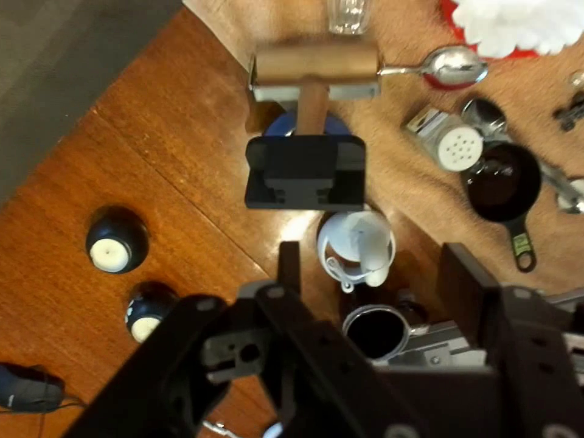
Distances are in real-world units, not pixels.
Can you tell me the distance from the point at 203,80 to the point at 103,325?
0.343m

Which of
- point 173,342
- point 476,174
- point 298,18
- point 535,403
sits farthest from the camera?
point 476,174

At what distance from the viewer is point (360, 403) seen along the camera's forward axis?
0.075 meters

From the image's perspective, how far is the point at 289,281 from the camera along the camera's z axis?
0.134m

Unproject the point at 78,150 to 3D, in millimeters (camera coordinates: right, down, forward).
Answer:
(-237, -76, 492)

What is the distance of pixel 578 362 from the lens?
0.379 feet

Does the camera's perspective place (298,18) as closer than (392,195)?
Yes

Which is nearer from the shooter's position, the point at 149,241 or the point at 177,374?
the point at 177,374

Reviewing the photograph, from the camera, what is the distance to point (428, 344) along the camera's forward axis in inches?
22.54

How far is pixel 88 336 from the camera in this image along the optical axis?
1.918 feet

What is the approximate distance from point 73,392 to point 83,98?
2.753ft

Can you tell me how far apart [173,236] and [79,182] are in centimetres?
12.1

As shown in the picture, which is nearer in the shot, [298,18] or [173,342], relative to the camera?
[173,342]

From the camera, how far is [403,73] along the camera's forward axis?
468 millimetres

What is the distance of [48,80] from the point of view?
1.164m

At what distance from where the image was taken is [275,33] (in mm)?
445

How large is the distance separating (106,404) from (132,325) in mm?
478

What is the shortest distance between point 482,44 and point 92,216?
1.470 ft

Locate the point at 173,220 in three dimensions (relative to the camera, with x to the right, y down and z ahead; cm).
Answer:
(-14.2, 0.2, 53.0)

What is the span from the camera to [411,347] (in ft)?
1.894

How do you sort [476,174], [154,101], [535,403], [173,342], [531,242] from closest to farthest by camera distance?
[535,403], [173,342], [154,101], [476,174], [531,242]

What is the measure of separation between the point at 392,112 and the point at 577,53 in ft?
0.652

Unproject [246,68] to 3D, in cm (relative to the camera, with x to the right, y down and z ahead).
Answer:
(-4.7, -15.4, 45.7)
